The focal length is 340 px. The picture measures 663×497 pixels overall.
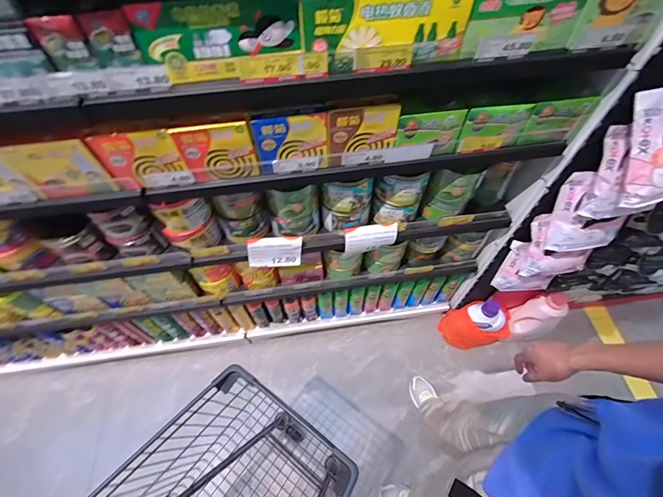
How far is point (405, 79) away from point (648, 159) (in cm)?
47.9

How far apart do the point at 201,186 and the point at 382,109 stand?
39.9cm

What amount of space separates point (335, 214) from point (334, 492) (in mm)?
740

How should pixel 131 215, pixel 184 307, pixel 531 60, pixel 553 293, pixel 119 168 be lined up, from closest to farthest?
1. pixel 531 60
2. pixel 119 168
3. pixel 131 215
4. pixel 184 307
5. pixel 553 293

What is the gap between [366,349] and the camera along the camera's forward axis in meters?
1.57

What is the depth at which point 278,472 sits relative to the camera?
3.046ft

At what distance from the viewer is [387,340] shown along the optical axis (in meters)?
1.59

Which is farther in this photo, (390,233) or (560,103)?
(390,233)

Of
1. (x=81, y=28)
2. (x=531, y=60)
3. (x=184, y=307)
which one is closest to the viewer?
(x=81, y=28)

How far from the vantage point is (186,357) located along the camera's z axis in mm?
1541

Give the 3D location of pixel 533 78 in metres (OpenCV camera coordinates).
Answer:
(0.379, -0.319, 0.638)

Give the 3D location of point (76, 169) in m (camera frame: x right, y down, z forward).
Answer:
(-0.468, -0.145, 0.626)

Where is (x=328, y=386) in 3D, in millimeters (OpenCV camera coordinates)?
(-11, 602, 1485)

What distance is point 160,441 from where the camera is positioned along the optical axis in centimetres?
69.7

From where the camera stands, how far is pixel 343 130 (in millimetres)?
640

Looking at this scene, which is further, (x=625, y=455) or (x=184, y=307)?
(x=184, y=307)

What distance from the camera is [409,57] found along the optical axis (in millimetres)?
537

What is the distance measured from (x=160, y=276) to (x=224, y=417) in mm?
428

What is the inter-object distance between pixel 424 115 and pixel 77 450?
188.9 cm

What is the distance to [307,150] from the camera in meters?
0.67

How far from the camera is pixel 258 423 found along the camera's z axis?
3.240 ft

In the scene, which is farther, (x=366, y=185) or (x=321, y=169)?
(x=366, y=185)

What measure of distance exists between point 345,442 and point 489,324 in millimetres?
740
